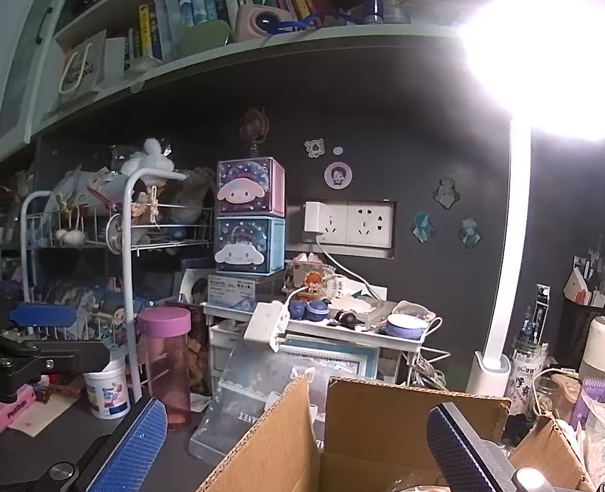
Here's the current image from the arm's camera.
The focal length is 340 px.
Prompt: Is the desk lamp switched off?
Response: No, it is lit.

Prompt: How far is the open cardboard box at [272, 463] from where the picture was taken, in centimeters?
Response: 16.0

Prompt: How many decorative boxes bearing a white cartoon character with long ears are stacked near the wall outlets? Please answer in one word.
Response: Two

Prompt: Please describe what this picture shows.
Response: The picture shows a cluttered desk with an open cardboard box in the foreground, a bright white lamp, a wire rack, stacked decorative boxes and various small items against a dark wall, with parts of a gripper visible at the edges.

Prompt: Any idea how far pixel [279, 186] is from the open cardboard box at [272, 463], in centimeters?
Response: 44.8

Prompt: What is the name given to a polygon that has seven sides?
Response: A heptagon

